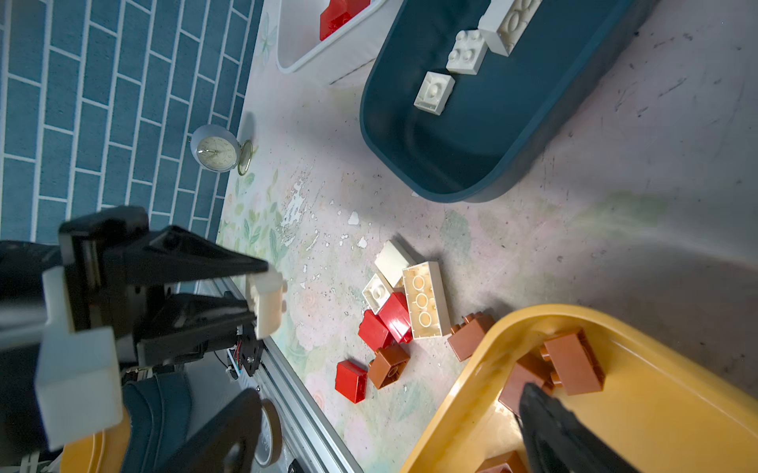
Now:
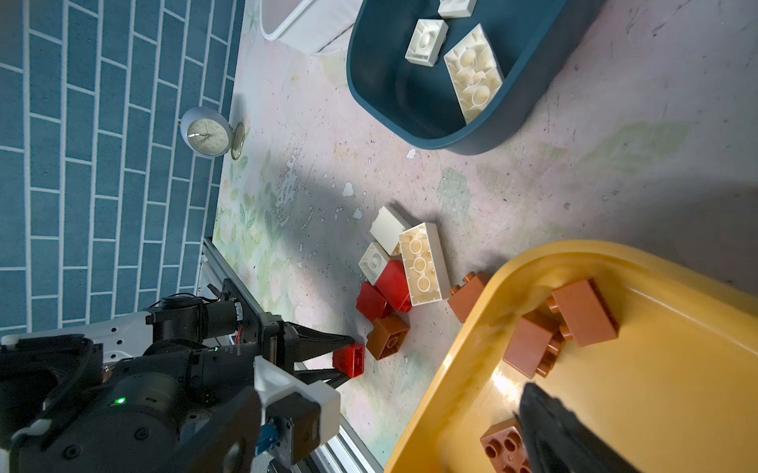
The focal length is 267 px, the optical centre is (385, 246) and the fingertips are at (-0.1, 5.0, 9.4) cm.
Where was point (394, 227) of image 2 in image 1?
[398, 261]
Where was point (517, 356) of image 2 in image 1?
[511, 398]
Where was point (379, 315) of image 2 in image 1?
[381, 345]
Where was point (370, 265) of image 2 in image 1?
[373, 294]
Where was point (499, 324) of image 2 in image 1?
[496, 364]
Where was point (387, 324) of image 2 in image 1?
[388, 355]
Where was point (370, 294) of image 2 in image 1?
[372, 323]
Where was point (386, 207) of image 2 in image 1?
[391, 241]
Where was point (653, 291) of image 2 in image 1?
[635, 346]
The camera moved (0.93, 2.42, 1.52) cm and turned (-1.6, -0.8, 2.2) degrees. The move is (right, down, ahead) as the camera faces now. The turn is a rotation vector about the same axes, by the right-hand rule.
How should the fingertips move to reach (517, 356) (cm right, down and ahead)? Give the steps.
In image 1: (511, 398)
Lens distortion: small, but non-square pixels can throw off triangulation
Depth ≈ 16.9 cm
Right of the camera ≈ 8.4 cm
Down from the camera ≈ 6.5 cm
Offset = (right, down, depth) − fingertips = (8.4, 6.5, 16.9) − (-0.1, 5.0, 9.4) = (8.5, 1.5, 7.5) cm
Is that point where the fingertips would close? no
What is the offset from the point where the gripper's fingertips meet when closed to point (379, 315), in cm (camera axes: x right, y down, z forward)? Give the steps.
In image 1: (381, 345)
Lens distortion: small, but non-square pixels can throw off triangulation
Depth ≈ 27.3 cm
Right of the camera ≈ -0.6 cm
Down from the camera ≈ 6.6 cm
Offset = (right, down, depth) − fingertips = (-0.6, 6.6, 27.3) − (-0.1, 5.0, 9.4) = (-0.5, 1.6, 17.9) cm
Is that point where the fingertips would close? no
